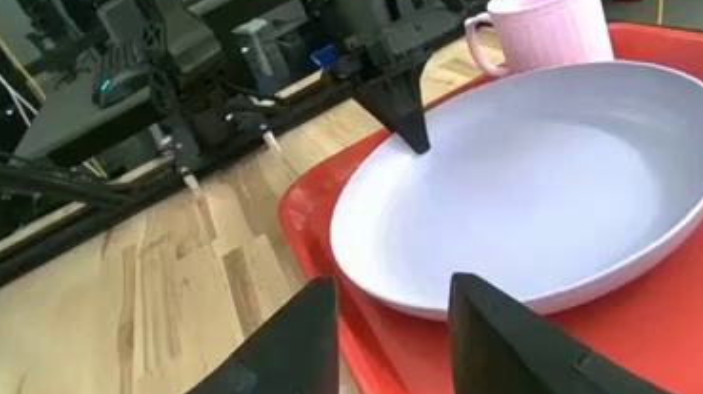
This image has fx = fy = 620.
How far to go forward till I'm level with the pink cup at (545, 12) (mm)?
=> 401 mm
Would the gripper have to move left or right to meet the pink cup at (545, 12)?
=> right
